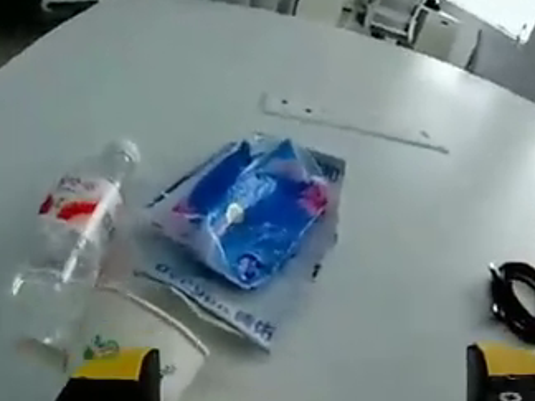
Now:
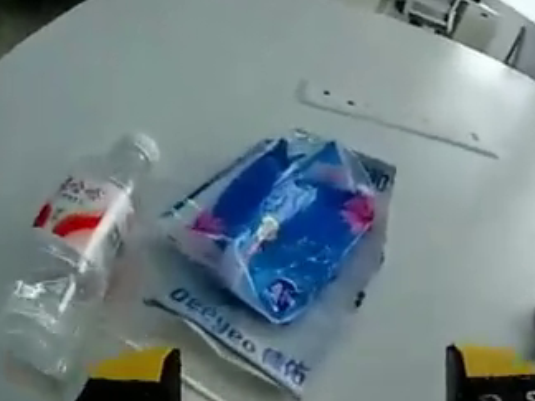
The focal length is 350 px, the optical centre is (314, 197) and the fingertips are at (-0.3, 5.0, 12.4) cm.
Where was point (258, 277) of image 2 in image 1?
[228, 251]
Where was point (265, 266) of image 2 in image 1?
[233, 243]
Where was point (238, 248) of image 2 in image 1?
[210, 224]
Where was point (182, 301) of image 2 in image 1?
[165, 272]
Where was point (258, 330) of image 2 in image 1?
[230, 296]
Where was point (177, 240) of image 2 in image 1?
[159, 225]
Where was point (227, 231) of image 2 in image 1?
[200, 211]
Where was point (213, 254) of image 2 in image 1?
[190, 233]
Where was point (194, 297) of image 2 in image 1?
[174, 271]
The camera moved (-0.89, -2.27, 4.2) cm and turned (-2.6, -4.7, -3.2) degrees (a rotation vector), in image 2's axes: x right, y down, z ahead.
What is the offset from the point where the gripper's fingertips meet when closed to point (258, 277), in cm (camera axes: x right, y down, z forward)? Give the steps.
In image 1: (228, 251)
Lens distortion: small
Without the rotation = (228, 251) rotated by (2.6, 4.7, 3.2) degrees = (256, 230)
Parallax in y = 230 - 277 = -47 px
Pixels from centre = 230 - 197 = 33 px
Depth = (focal length * move down - pixels from centre * move ahead) / parallax = (350 * (-2.27) - 33 * 4.2) / (-47) = (-794.5 - 138.6) / (-47) = -933.1 / (-47) = 19.9 cm
Right of the camera ≈ -3.2 cm
Down from the camera ≈ 4.7 cm
From the fingertips = (right, down, depth) - fingertips = (-3.2, 4.7, 19.9) - (-0.3, 5.0, 12.4) = (-2.9, -0.3, 7.5) cm
Between the fingers? no
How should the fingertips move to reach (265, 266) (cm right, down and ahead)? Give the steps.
In image 1: (233, 243)
Lens distortion: small
Without the rotation = (233, 243) rotated by (2.6, 4.7, 3.2) degrees = (261, 223)
Parallax in y = 223 - 266 = -43 px
Pixels from centre = 223 - 197 = 26 px
Depth = (focal length * move down - pixels from centre * move ahead) / parallax = (350 * (-2.27) - 26 * 4.2) / (-43) = (-794.5 - 109.2) / (-43) = -903.7 / (-43) = 21.0 cm
Right of the camera ≈ -3.0 cm
Down from the camera ≈ 4.3 cm
From the fingertips = (right, down, depth) - fingertips = (-3.0, 4.3, 21.0) - (-0.3, 5.0, 12.4) = (-2.7, -0.7, 8.6) cm
Between the fingers? no
